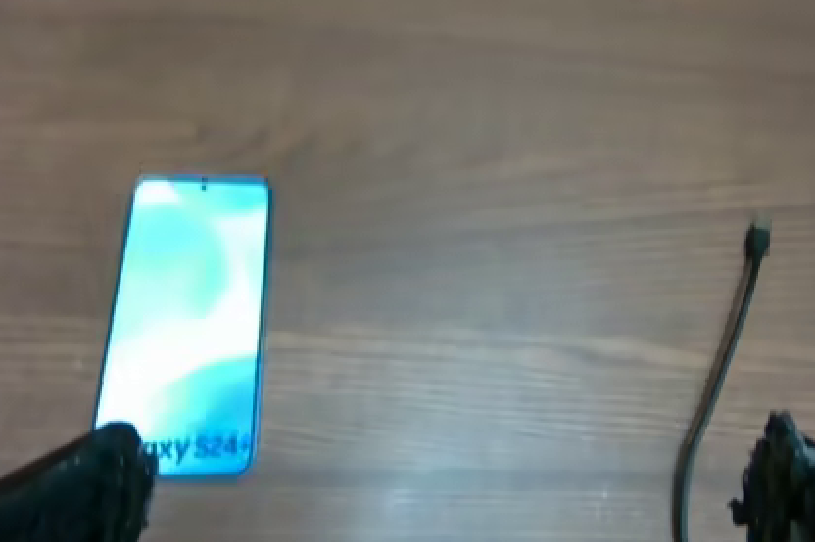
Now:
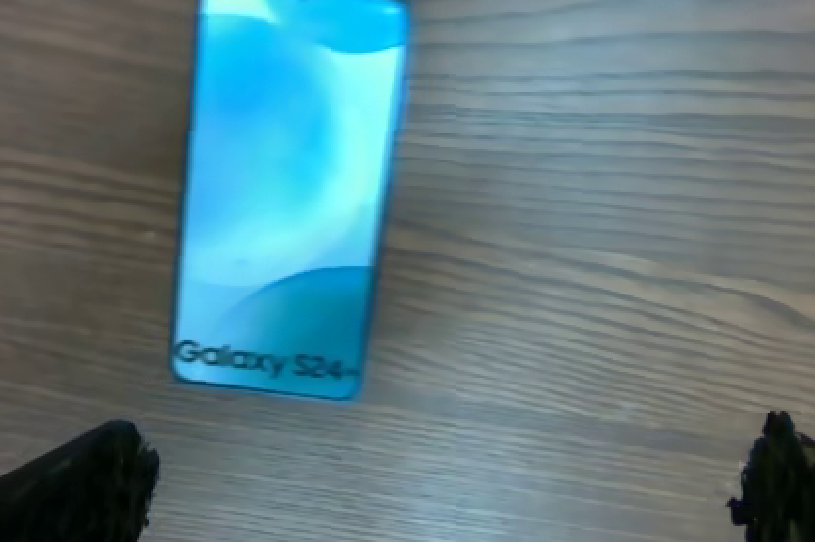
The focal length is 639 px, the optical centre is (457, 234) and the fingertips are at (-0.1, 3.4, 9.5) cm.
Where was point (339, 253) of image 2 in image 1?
[230, 348]
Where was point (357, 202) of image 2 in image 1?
[243, 313]
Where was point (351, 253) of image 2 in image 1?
[240, 347]
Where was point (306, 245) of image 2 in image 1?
[204, 346]
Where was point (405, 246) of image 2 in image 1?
[283, 345]
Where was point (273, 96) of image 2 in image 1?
[181, 252]
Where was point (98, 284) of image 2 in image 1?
[29, 410]
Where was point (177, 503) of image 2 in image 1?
out of view
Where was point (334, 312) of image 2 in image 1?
[227, 396]
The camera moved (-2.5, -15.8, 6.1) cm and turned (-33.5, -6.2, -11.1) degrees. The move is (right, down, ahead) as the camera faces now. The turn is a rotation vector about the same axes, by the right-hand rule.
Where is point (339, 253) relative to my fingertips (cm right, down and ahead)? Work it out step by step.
Match in image 1: (230, 348)
Lens distortion: small
Corrected for the turn = (230, 348) rotated by (33.5, 6.2, 11.1) degrees = (310, -82)
Parallax in y = -82 - 253 = -335 px
Pixels from centre = -82 - 234 = -316 px
Depth = (focal length * move down - pixels from centre * move ahead) / parallax = (639 * (-15.8) - (-316) * 6.1) / (-335) = (-10096.2 - (-1927.6)) / (-335) = -8168.6 / (-335) = 24.4 cm
Right of the camera = (x - centre x) * depth / focal length = (339 - 457) * 24.4 / 639 = -4.5 cm
Down from the camera = (y - centre y) * depth / focal length = (253 - 234) * 24.4 / 639 = 0.7 cm
Offset = (right, down, depth) - fingertips = (-4.5, 0.7, 24.4) - (-0.1, 3.4, 9.5) = (-4.4, -2.7, 14.9) cm
Between the fingers? no
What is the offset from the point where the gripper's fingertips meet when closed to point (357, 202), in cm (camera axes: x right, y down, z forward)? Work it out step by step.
Match in image 1: (243, 313)
Lens distortion: small
Corrected for the turn = (243, 313) rotated by (33.5, 6.2, 11.1) degrees = (324, -121)
Parallax in y = -121 - 202 = -323 px
Pixels from centre = -121 - 234 = -355 px
Depth = (focal length * move down - pixels from centre * move ahead) / parallax = (639 * (-15.8) - (-355) * 6.1) / (-323) = (-10096.2 - (-2165.5)) / (-323) = -7930.7 / (-323) = 24.6 cm
Right of the camera = (x - centre x) * depth / focal length = (357 - 457) * 24.6 / 639 = -3.8 cm
Down from the camera = (y - centre y) * depth / focal length = (202 - 234) * 24.6 / 639 = -1.2 cm
Offset = (right, down, depth) - fingertips = (-3.8, -1.2, 24.6) - (-0.1, 3.4, 9.5) = (-3.7, -4.6, 15.1) cm
Between the fingers? no
